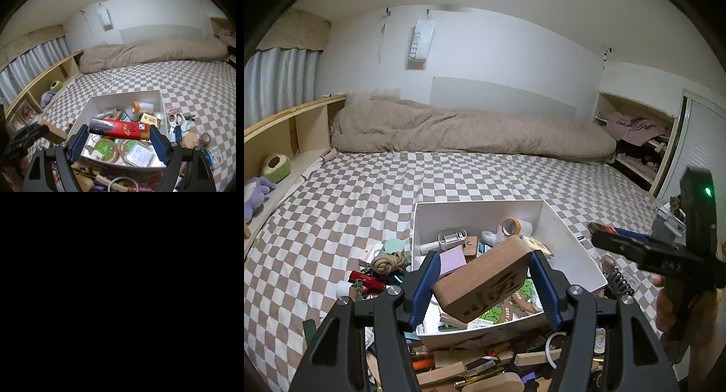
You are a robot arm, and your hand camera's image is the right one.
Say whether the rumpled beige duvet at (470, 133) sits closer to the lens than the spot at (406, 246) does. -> no
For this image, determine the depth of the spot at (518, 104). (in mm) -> 1178 millimeters
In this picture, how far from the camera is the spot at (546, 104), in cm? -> 121.7 centimeters
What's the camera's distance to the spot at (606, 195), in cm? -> 80.7 centimeters
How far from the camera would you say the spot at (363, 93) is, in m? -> 0.773 meters
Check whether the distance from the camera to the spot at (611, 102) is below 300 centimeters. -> yes
